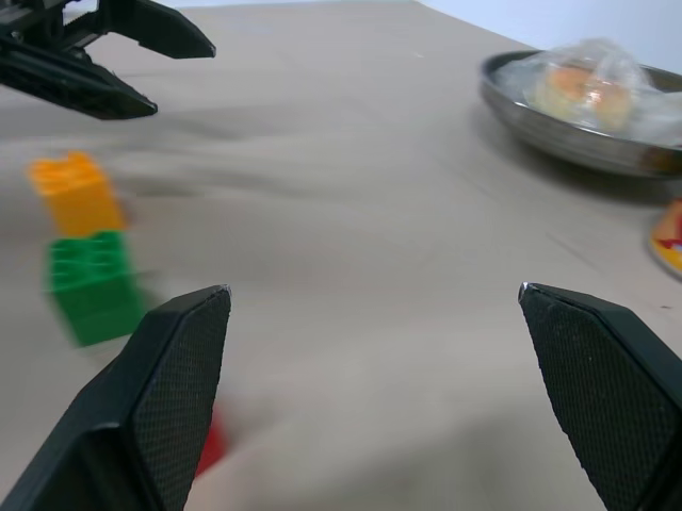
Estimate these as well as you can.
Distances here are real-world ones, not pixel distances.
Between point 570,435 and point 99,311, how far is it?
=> about 177 mm
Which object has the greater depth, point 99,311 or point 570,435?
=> point 99,311
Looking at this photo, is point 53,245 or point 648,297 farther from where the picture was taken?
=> point 648,297
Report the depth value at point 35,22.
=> about 217 mm
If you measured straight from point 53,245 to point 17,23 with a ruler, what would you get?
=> about 120 mm
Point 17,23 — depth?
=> about 207 mm
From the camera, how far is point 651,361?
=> about 64 mm
